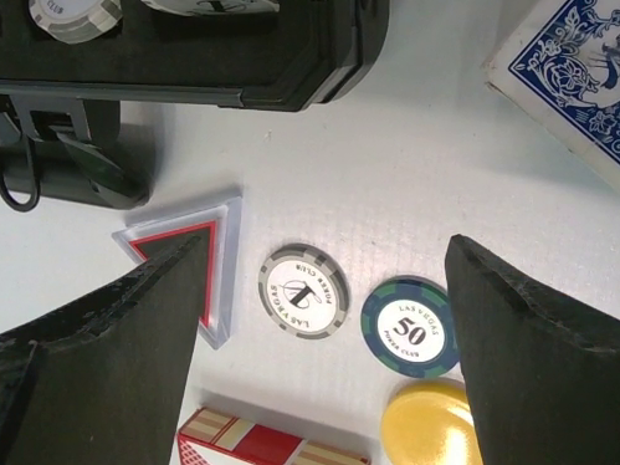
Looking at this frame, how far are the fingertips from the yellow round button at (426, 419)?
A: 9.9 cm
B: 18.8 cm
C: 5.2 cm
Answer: A
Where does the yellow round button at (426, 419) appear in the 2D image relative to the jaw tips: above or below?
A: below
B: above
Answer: A
